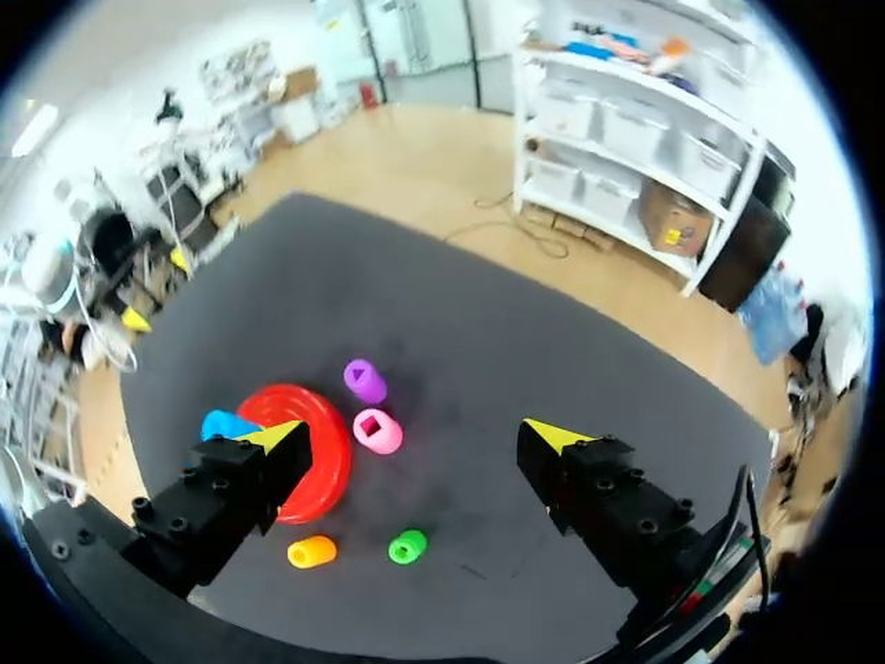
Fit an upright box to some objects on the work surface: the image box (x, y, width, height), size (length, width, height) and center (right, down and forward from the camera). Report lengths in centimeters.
green cylinder: [389, 530, 38, 36]; [3.0, 2.7, 5.5]; [-2.6, 19.9, 21.9] cm
pink cylinder: [353, 409, 51, 46]; [3.9, 3.7, 5.4]; [-6.1, 10.4, 27.9] cm

